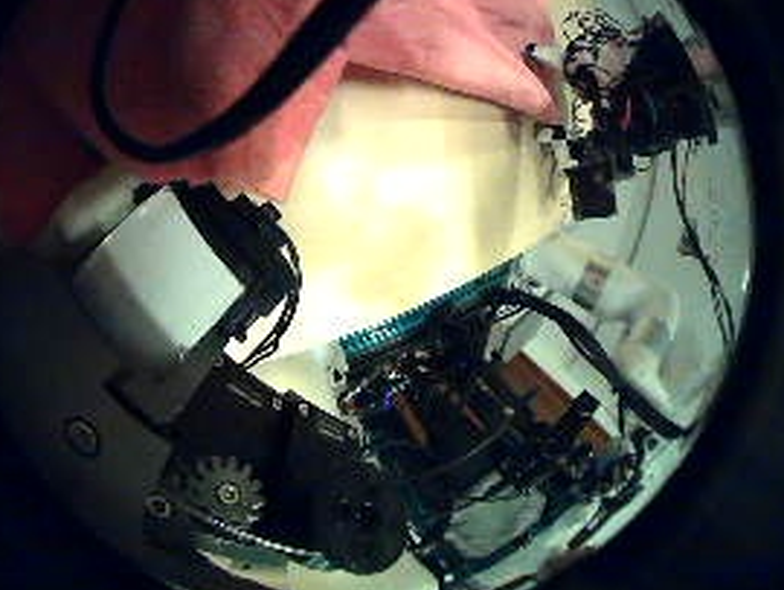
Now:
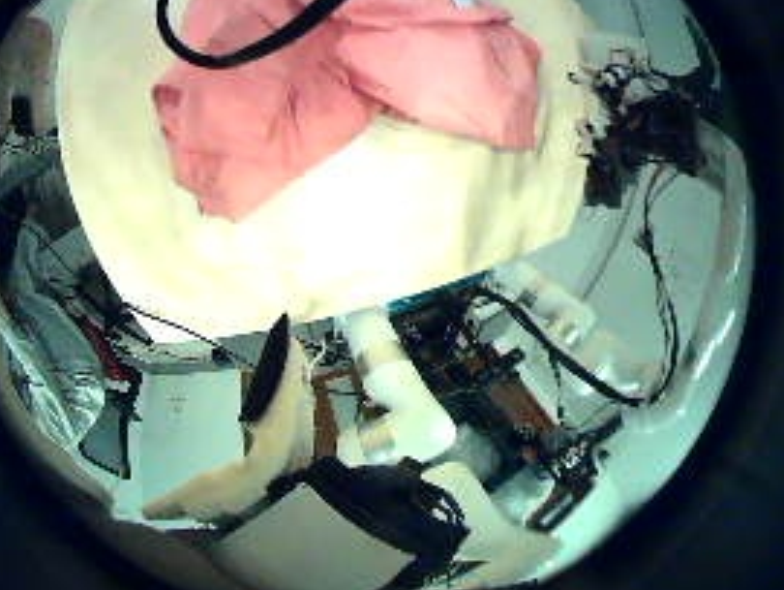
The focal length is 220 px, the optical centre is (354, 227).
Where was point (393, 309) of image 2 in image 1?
[352, 352]
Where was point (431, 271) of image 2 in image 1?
[392, 278]
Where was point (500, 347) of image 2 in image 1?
[531, 351]
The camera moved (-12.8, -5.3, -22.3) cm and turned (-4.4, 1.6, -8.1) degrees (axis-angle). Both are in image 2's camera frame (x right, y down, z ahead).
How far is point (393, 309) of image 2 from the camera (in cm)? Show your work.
Same point in image 1: (352, 352)
Lens distortion: too large to triangulate
Depth ≈ 51.3 cm
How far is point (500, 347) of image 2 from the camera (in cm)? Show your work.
Same point in image 1: (531, 351)
Lens distortion: too large to triangulate
Depth ≈ 142.1 cm
